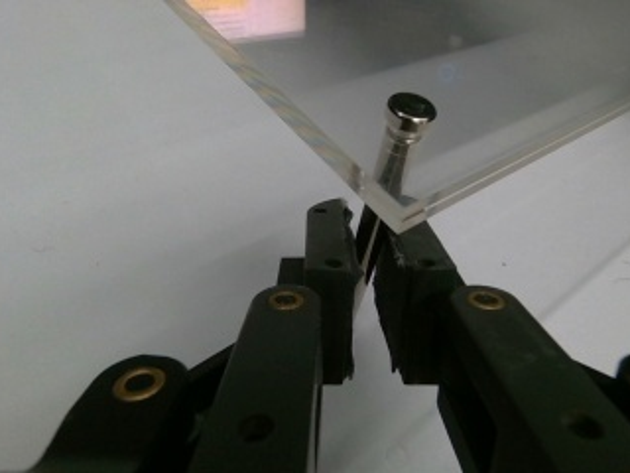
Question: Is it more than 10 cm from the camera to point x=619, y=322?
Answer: yes

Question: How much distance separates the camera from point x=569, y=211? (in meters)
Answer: Close to 0.166 m.

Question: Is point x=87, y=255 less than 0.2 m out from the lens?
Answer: yes

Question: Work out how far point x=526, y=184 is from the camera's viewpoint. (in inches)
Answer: I'd say 6.6 in.

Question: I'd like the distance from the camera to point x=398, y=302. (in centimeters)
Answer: Maybe 8.0 cm.

